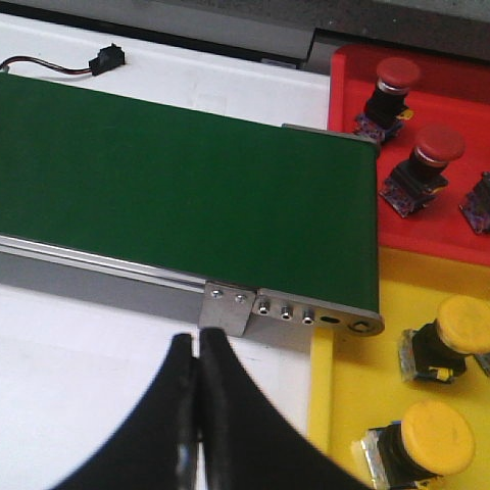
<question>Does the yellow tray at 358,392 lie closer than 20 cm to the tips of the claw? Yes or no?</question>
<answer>No.</answer>
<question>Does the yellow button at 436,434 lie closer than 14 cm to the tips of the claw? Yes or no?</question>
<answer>No.</answer>
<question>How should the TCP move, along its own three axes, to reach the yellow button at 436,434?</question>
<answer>12.4 cm right, 11.8 cm down, 10.9 cm forward.</answer>
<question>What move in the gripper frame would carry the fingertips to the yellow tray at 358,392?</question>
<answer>11.2 cm right, 15.4 cm down, 18.8 cm forward.</answer>
